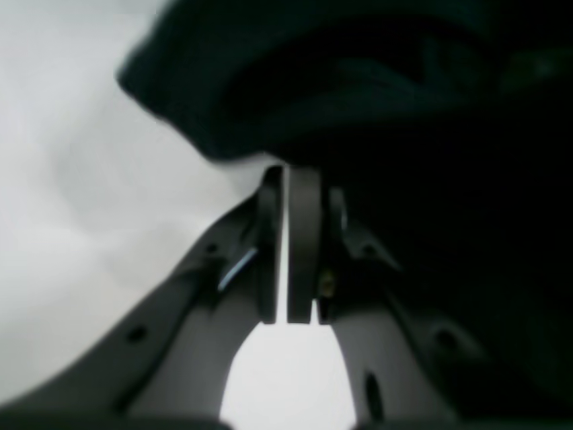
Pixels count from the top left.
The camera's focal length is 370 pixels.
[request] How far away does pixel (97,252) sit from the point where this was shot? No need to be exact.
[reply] 17 cm
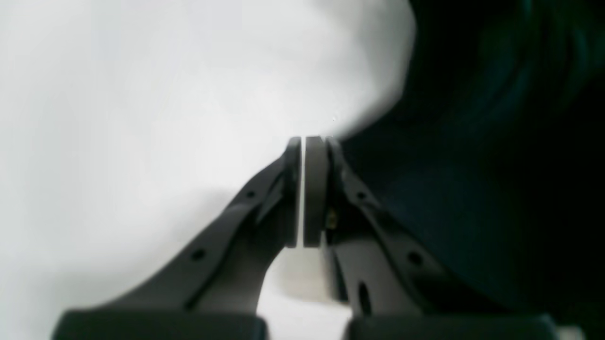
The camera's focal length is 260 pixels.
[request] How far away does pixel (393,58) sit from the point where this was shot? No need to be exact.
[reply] 17 cm
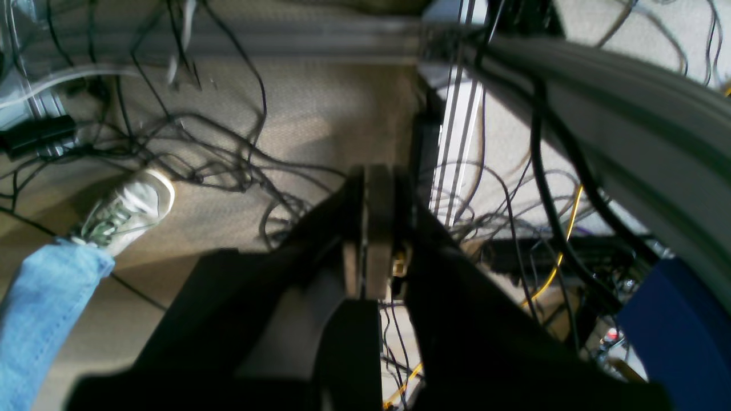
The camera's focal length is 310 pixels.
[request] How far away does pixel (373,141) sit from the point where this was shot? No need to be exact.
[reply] 66 cm
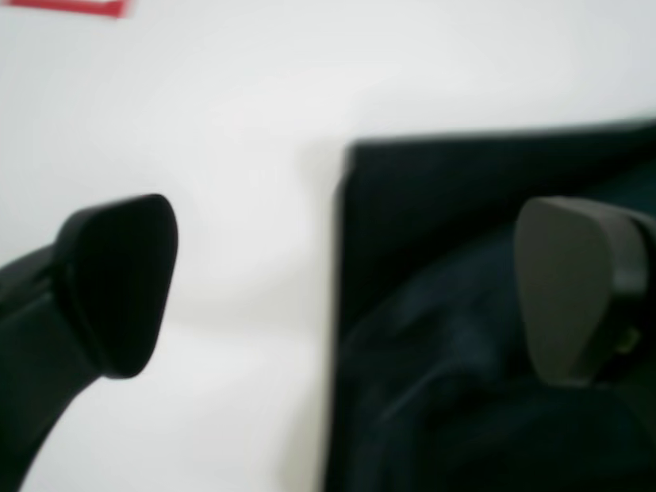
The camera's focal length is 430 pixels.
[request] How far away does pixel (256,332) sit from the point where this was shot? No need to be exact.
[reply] 23 cm
